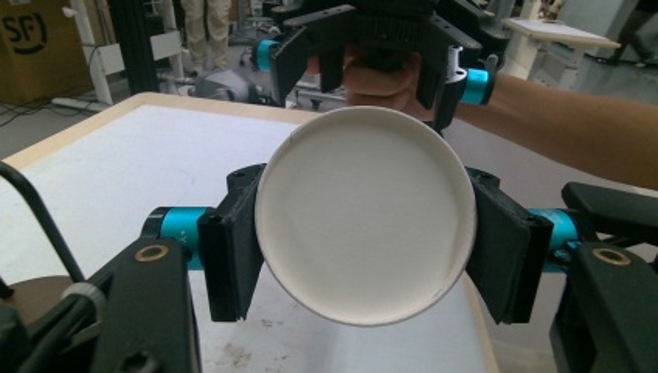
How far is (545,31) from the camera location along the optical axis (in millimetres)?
2861

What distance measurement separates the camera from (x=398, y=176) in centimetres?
8.5

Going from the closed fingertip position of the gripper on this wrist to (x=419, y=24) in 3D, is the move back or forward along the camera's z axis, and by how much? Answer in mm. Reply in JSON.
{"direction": "forward", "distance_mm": 75}

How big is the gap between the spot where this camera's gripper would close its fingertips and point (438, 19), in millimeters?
130

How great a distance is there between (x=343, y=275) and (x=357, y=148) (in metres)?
0.032

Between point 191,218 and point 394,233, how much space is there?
0.049 metres

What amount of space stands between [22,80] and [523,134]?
2543 millimetres

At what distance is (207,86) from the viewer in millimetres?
1941

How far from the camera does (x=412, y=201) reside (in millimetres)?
84

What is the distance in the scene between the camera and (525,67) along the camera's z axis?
3.558 meters

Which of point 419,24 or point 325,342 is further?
point 325,342

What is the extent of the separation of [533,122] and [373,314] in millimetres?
280

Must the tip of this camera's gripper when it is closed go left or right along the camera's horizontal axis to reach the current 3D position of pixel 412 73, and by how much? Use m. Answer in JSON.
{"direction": "right", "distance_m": 0.045}

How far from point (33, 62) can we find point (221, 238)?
8.486ft

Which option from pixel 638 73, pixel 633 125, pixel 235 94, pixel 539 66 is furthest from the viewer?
pixel 638 73

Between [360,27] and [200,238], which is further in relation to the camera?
[360,27]

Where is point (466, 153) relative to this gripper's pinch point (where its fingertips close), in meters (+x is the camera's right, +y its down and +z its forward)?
(0.851, -0.216, 1.997)

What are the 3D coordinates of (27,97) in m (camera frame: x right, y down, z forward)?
(-1.746, -0.515, 1.932)

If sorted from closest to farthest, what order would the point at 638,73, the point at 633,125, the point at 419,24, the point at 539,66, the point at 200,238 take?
the point at 200,238 → the point at 419,24 → the point at 633,125 → the point at 539,66 → the point at 638,73

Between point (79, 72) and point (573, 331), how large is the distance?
2787 millimetres

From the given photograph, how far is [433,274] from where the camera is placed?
0.272 ft

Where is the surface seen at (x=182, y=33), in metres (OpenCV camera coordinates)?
(-1.199, -1.247, 2.731)

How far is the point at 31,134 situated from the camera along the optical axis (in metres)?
1.698

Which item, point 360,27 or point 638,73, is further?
point 638,73

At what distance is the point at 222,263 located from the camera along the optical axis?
2.91 inches

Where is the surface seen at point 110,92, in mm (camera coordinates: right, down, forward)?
(-1414, -608, 2165)

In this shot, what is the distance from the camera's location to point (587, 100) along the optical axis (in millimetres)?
286
